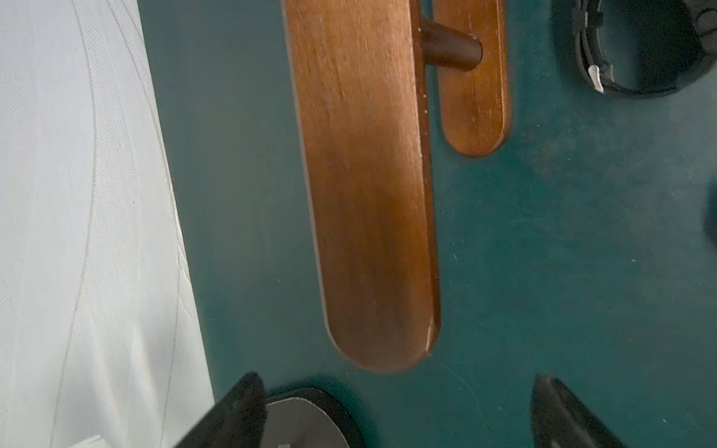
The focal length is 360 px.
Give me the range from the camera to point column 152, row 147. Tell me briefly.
Roughly 18.8 in.
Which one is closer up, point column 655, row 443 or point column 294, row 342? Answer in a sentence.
That's point column 655, row 443.
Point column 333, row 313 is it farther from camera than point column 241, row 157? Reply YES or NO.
NO.
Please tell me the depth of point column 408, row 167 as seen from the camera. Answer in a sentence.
Its depth is about 4.3 in.
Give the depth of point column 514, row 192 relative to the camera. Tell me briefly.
Approximately 9.4 in.
